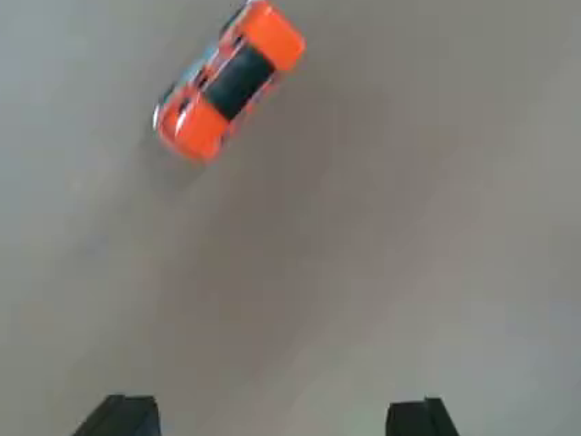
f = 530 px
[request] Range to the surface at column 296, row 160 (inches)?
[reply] 17.8 in
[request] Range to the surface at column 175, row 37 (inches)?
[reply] 15.7 in
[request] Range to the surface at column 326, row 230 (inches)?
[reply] 19.0 in
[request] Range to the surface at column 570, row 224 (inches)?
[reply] 21.9 in
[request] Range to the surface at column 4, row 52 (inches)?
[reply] 14.7 in
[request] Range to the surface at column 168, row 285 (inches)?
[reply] 18.1 in
